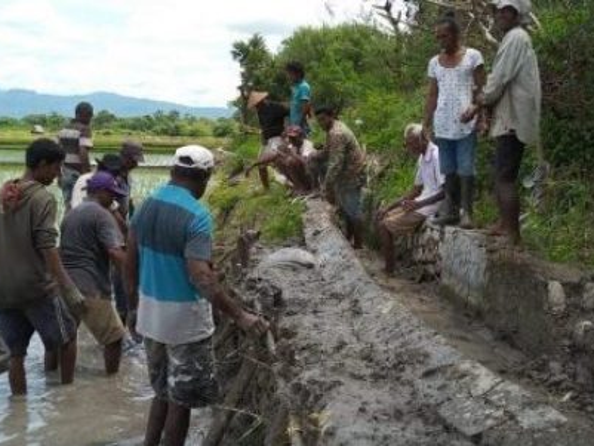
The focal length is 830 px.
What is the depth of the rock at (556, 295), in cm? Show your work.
Endpoints: (555, 280), (557, 313)
True size ~ 20.1 cm
Apparent size = sqrt((557 - 555)**2 + (313 - 280)**2) = 33 px
Distance = focal length * true size / apparent size = 830 * 20.1 / 33 = 505.5 cm
